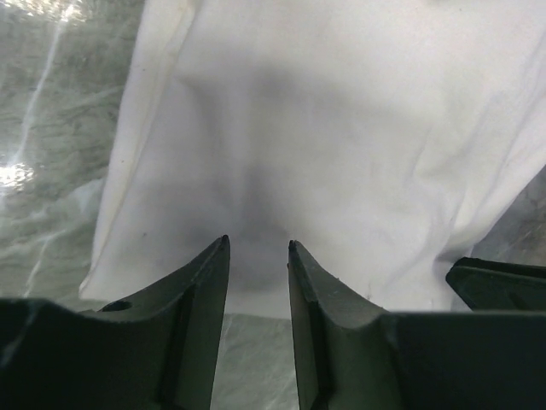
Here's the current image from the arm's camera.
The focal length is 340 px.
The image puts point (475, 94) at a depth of 18 cm.
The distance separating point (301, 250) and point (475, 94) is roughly 14 cm.
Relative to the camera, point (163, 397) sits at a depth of 7 cm.
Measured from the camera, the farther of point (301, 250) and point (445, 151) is point (445, 151).
